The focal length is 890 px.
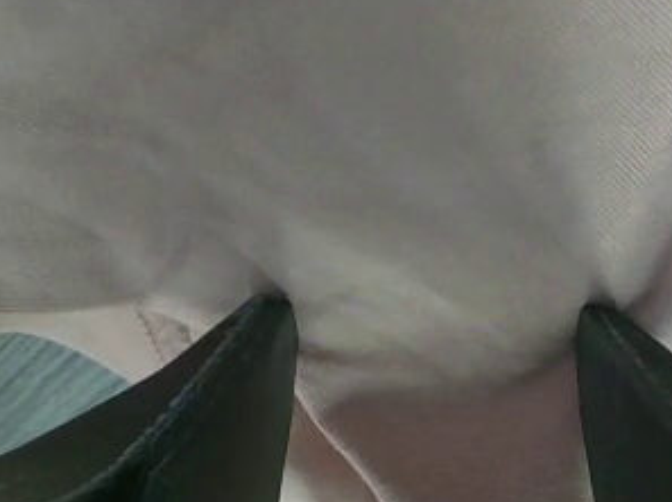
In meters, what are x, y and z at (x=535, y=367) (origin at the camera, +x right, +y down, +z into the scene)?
(0.033, 0.019, 0.143)

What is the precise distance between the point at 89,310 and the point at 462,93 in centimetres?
7.6

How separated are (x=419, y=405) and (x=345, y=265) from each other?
3.2 cm

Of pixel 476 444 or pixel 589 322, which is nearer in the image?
pixel 589 322

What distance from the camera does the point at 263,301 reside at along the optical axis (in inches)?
5.65

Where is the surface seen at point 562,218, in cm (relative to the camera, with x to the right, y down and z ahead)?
(3.2, -0.5, 12.3)

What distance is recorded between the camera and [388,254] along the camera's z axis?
134 millimetres

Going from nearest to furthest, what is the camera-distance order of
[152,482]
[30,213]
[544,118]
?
[152,482], [544,118], [30,213]

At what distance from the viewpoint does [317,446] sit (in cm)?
16.5

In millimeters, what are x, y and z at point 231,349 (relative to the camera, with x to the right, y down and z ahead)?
(-13, 13, 121)

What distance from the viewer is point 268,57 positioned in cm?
11.9

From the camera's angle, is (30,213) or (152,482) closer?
(152,482)

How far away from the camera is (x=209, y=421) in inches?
3.94

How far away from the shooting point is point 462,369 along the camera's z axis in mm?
146

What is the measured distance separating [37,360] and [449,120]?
120 millimetres

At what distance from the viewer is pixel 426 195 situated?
0.416ft

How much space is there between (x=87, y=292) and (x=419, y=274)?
0.05 m

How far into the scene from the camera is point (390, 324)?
0.470 ft

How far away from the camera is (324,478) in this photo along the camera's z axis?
0.547ft

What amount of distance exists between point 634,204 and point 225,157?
0.192 ft

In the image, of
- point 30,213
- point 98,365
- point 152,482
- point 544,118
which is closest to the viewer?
point 152,482

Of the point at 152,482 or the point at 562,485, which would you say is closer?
the point at 152,482
